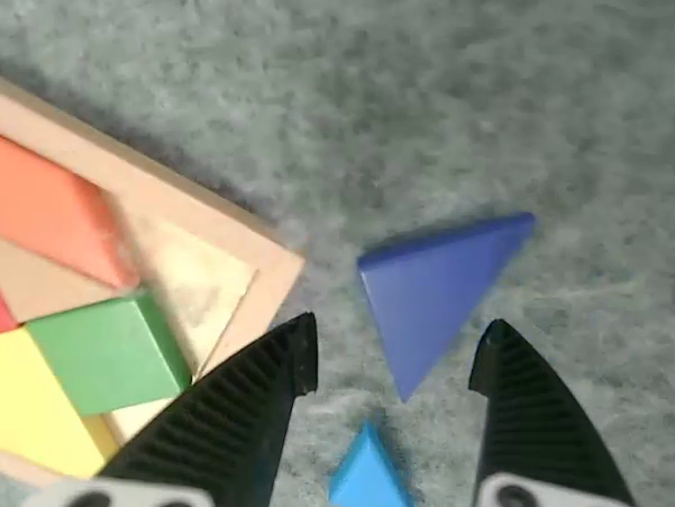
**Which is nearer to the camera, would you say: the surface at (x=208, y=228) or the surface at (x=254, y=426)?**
The surface at (x=254, y=426).

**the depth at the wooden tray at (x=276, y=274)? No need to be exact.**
Approx. 14 cm.

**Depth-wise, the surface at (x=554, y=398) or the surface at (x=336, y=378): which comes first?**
The surface at (x=554, y=398).

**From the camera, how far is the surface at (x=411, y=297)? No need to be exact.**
Approx. 14 cm.

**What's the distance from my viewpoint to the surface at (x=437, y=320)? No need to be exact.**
Approx. 14 cm.

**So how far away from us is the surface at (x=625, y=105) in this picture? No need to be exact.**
Approx. 13 cm.

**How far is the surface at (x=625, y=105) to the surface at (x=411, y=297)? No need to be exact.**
Approx. 7 cm.

